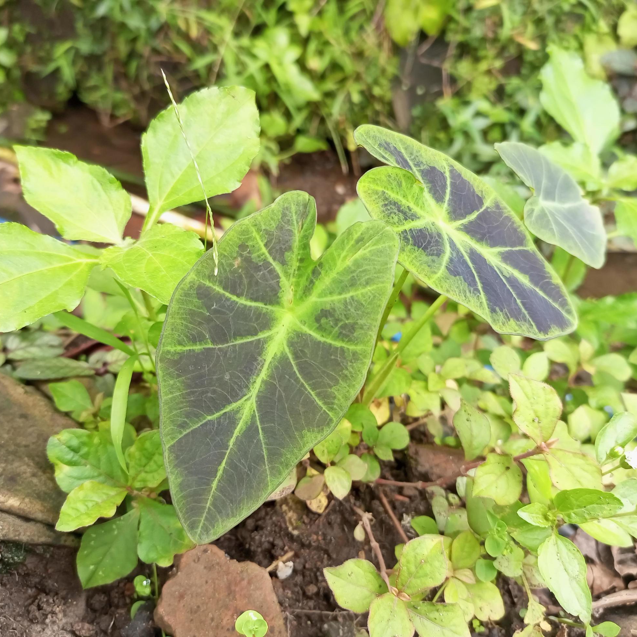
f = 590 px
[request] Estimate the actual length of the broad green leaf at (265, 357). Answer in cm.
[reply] 15.7 cm
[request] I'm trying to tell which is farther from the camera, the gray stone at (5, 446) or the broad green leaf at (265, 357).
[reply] the gray stone
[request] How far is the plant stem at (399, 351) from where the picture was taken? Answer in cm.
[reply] 35.3 cm
